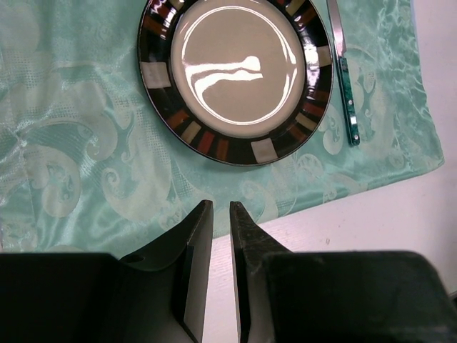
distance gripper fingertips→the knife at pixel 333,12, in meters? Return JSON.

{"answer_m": 0.334}

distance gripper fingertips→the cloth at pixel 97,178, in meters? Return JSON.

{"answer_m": 0.171}

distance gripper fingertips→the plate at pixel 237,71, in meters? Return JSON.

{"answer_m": 0.207}

